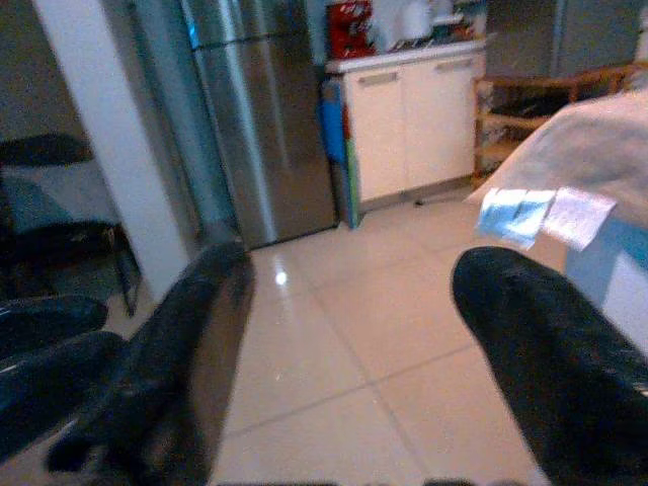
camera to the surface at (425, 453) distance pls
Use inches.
33.9 in.
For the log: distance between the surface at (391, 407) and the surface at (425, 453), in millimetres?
Somewhere around 130 mm.
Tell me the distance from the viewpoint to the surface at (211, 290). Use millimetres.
About 76 mm.
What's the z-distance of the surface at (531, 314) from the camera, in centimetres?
It's 7.5 cm away.
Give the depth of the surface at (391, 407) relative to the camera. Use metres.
The depth is 0.966 m.
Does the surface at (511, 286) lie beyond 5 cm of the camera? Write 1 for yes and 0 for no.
1
